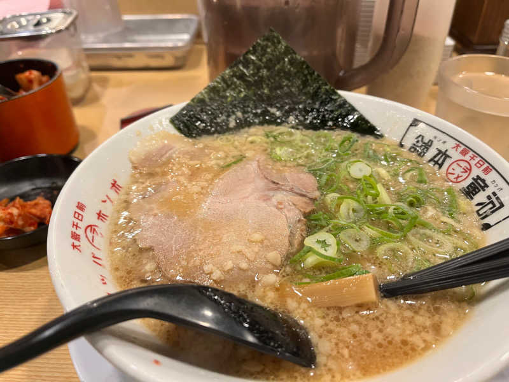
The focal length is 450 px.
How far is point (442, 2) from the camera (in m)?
0.281
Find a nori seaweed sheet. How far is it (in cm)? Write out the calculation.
Pixel: (270, 96)
Opposite edges: (170, 119), (371, 123)
Span in pixels = sqrt((371 - 170)**2 + (123 - 119)**2) = 201 px
Physical span ~ 12.6 cm
Distance = focal length * physical span / span in pixels = 450 * 12.6 / 201 = 28.2 cm
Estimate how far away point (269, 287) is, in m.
0.188
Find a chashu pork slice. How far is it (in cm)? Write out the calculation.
Pixel: (229, 225)
Opposite edges: (141, 246), (318, 195)
Span in pixels = sqrt((318 - 141)**2 + (246 - 195)**2) = 184 px
Physical span ~ 8.6 cm
Distance = focal length * physical span / span in pixels = 450 * 8.6 / 184 = 21.0 cm
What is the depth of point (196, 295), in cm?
15.4
